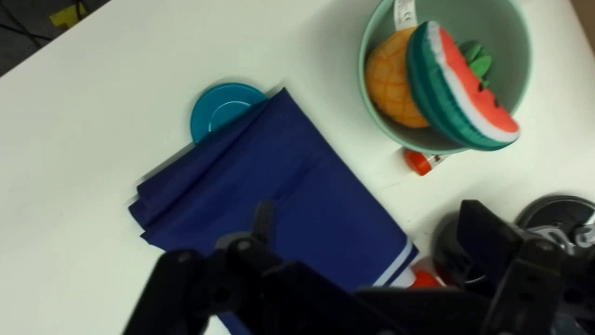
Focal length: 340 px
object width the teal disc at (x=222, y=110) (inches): 1.6
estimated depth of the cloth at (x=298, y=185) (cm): 39.4
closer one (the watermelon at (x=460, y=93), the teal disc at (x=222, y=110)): watermelon
